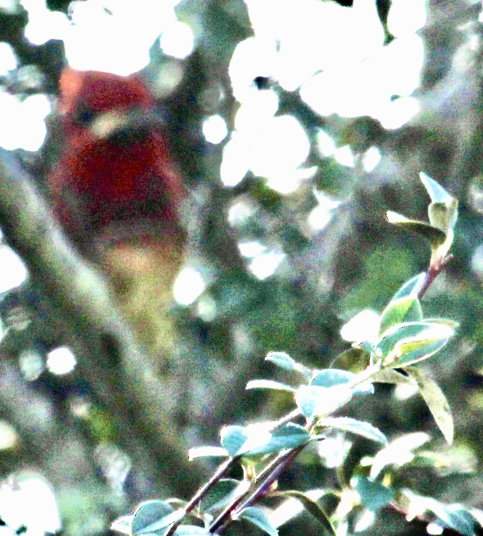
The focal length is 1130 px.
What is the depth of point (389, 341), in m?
0.350
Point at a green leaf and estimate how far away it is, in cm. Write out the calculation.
Position in the image: (434, 401)
Edges: (415, 366), (452, 441)
Size in the image = √((452 − 415)² + (441 − 366)²) = 84 px
Real size ≈ 2.8 cm
Distance from the camera = focal length × real size ÷ size in the image = 1130 × 2.8 ÷ 84 = 37.7 cm
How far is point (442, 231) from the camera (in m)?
0.388
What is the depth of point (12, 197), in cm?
53.8
